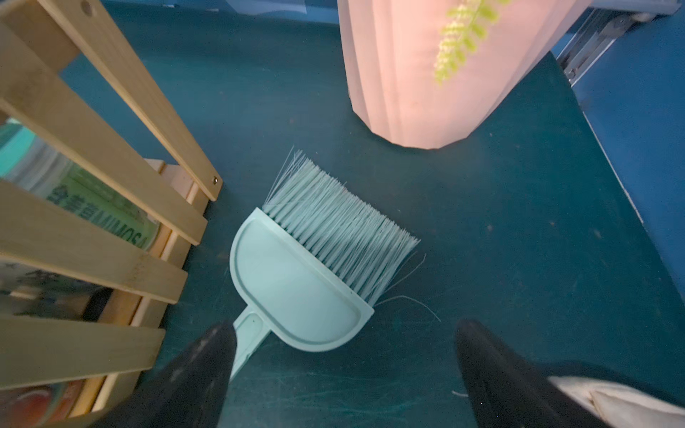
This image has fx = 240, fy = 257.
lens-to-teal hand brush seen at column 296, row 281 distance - 181 mm.
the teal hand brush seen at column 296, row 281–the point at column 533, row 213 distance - 224 mm.
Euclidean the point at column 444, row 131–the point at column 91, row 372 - 279 mm.
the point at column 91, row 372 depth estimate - 115 mm.
